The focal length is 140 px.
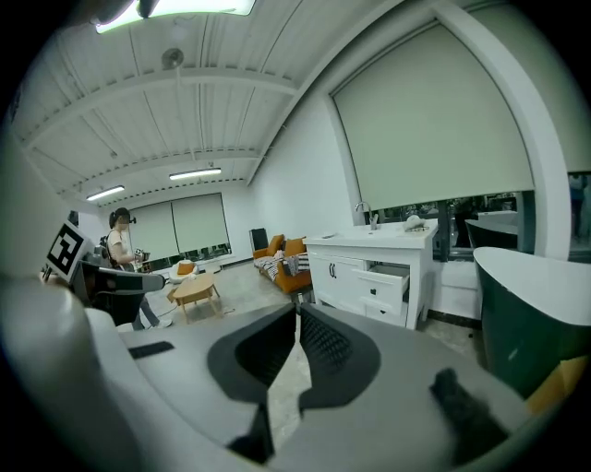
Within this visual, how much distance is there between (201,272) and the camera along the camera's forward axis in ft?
12.251

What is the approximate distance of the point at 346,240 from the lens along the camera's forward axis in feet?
2.896

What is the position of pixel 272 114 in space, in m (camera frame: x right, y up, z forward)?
(-0.456, 2.145, 1.972)

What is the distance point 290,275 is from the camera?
1.640m

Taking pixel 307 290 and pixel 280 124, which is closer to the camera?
pixel 307 290

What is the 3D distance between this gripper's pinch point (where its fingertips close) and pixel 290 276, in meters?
1.600

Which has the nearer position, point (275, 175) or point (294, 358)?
point (294, 358)

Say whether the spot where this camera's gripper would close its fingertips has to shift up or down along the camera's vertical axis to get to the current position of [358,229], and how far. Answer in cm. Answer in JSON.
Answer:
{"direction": "up", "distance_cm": 12.5}

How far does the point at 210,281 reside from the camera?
5.295 ft

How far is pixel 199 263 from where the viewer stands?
13.063ft

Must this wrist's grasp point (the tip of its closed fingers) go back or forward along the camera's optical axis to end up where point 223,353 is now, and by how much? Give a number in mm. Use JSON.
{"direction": "back", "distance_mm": 62}

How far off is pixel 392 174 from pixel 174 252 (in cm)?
592.1

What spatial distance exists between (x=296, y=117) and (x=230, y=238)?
409.4 cm

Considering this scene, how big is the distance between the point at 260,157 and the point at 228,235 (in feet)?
9.323

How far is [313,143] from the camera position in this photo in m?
1.666

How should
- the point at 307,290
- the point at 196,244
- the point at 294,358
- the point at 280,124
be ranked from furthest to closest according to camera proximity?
the point at 196,244
the point at 280,124
the point at 307,290
the point at 294,358

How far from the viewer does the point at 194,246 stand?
4.113 metres

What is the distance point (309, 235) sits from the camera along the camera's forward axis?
2.180 meters

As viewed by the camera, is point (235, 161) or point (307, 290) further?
point (235, 161)

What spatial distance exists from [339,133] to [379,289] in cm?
164.9

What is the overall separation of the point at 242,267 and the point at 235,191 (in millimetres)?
2706

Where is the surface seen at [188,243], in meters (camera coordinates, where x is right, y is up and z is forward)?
(-3.748, -0.256, 4.031)

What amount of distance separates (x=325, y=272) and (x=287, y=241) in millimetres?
1356

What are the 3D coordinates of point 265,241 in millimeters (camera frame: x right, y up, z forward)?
(-1022, -146, 4201)

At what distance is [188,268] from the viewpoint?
353.8 centimetres

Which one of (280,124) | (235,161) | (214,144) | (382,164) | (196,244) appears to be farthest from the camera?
(196,244)

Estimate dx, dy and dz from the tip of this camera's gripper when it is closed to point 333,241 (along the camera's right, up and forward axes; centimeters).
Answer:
(26.1, 1.9, 88.4)
